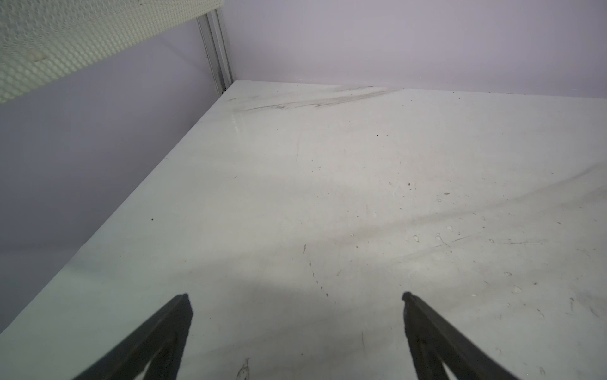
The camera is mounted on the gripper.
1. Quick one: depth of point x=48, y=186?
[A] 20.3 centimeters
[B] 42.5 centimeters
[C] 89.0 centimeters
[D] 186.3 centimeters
A
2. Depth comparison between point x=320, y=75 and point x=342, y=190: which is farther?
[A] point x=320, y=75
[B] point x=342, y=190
A
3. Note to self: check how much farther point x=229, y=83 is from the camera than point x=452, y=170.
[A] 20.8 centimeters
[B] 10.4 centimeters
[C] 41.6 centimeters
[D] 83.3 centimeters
A
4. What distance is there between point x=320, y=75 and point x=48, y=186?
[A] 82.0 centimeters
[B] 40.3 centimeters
B
